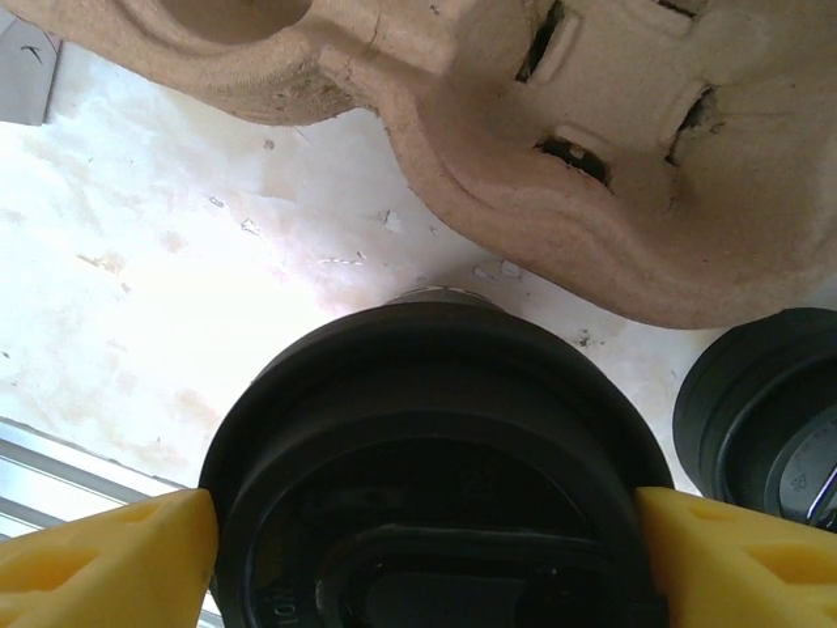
A scanner reads this picture one horizontal line at a time, beginning with the top line. Which of the takeout coffee at (432, 471) or the carrier at (589, 158) does it reach first?
The carrier.
Turn this photo upside down. Is the gripper then to the left or right of the carrier at (589, 158)?
Right.
Assuming identical actual sizes, which would cover more pixels: the carrier at (589, 158) or the takeout coffee at (432, 471)?
The takeout coffee.
In a horizontally flipped copy of this image, which side of the takeout coffee at (432, 471) would the carrier at (589, 158) be on, left or right?
Left.
